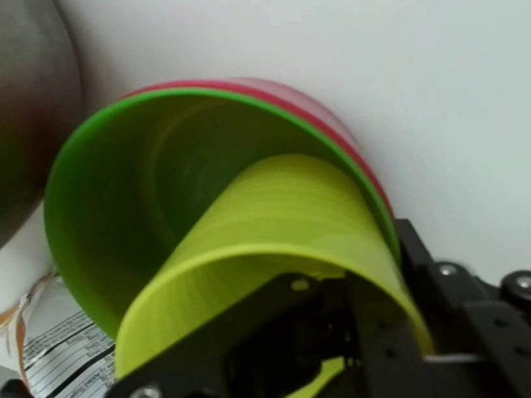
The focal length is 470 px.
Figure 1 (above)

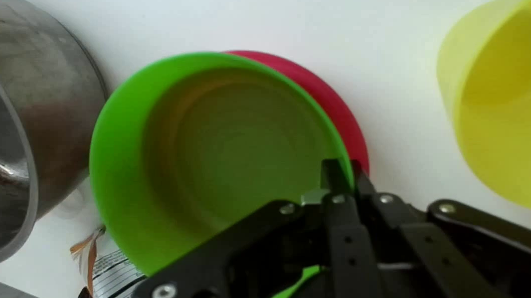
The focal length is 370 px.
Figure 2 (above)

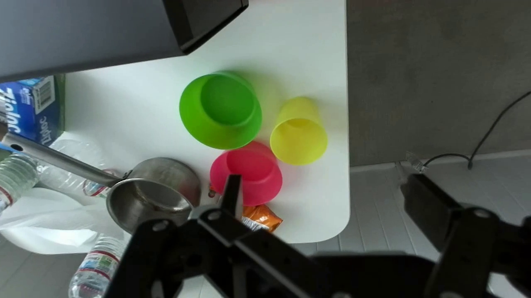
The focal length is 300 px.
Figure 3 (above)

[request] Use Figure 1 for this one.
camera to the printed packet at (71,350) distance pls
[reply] 0.215 metres
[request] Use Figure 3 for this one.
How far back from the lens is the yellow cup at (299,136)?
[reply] 0.474 metres
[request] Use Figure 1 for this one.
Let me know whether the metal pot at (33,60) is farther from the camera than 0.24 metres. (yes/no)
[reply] no
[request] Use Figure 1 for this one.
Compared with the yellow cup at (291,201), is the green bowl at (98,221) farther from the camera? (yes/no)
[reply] yes
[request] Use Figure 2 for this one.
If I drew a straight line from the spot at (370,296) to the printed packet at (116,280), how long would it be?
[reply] 0.212 metres
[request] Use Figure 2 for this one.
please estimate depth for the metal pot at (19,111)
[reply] 0.159 metres
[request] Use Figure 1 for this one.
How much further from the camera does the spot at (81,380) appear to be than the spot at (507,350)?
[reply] 0.128 metres
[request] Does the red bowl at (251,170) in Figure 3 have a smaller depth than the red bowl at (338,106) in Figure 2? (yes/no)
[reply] no
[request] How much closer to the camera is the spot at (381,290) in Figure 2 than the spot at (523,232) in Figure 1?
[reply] 0.116 metres
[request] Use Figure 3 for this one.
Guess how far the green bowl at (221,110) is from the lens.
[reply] 0.478 metres
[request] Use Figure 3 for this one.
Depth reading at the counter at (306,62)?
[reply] 0.424 metres
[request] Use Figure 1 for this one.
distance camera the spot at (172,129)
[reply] 0.192 metres
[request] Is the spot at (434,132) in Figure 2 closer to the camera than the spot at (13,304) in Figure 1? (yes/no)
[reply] yes
